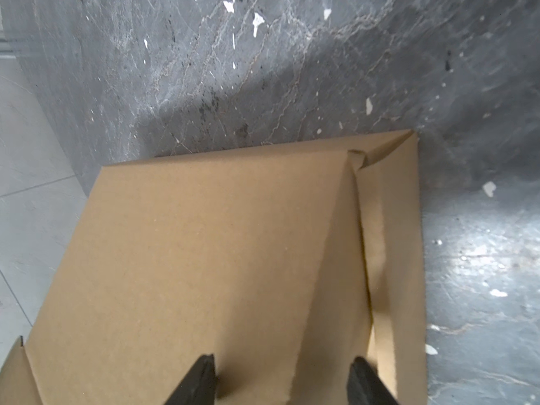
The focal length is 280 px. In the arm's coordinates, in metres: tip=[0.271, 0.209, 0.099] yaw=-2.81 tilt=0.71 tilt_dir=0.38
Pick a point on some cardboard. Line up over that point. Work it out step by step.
Cardboard: at (243, 255)
Spot straight below the gripper: (287, 368)
Gap right in the image ≈ -0.031 m
Gap up in the image ≈ 0.024 m
Image right, in the arm's axes = (cos(yaw), sin(yaw)) = (cos(-2.81), sin(-2.81)) = (-0.946, -0.326)
Image up, in the arm's axes = (-sin(yaw), cos(yaw)) = (0.326, -0.946)
Move = gap right · image right + gap up · image up = -0.031 · (-0.946, -0.326) + 0.024 · (0.326, -0.946) = (0.037, -0.013) m
Goal = tip + move = (0.271, 0.209) + (0.037, -0.013) = (0.308, 0.196) m
Distance to move = √(0.037² + (-0.013)²) = 0.039 m
Already lined up (within 0.02 m)? 0.039 ≥ 0.02, so no
